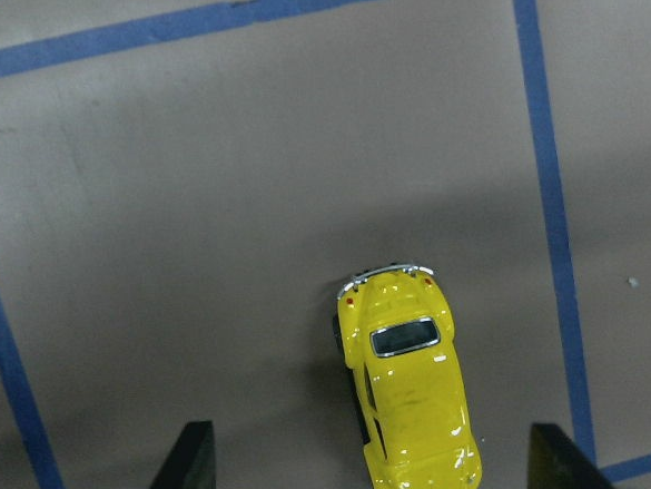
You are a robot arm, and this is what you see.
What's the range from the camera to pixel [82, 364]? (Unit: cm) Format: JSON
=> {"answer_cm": 21.6}
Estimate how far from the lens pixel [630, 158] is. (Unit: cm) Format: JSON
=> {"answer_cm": 22.8}
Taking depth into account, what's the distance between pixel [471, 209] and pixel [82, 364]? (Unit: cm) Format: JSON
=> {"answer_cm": 17.7}
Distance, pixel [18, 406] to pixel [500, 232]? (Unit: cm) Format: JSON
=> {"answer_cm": 21.8}
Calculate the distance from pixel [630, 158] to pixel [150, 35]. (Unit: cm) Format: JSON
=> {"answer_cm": 20.8}
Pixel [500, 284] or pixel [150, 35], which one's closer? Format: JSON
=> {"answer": "pixel [150, 35]"}
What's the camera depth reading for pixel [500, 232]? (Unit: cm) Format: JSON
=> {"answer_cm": 22.6}
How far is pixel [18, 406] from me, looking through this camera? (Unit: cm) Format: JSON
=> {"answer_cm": 21.6}
